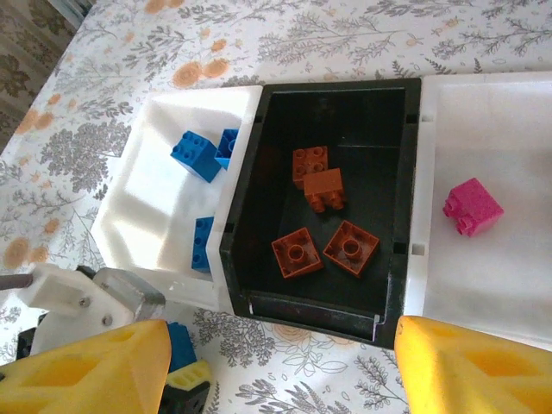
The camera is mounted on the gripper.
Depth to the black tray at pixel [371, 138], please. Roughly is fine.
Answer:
295 mm.
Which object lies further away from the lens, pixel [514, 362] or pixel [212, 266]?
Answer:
Pixel [212, 266].
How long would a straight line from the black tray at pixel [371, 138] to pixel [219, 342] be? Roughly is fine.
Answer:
221 mm.
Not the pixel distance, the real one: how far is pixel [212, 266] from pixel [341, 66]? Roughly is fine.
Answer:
251 mm.
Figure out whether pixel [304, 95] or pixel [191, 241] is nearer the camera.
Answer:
Pixel [304, 95].
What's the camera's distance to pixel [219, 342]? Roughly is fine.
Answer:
288 mm.
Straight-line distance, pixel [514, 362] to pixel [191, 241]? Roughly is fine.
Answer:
296 mm.
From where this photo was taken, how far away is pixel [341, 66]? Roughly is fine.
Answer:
357 mm.
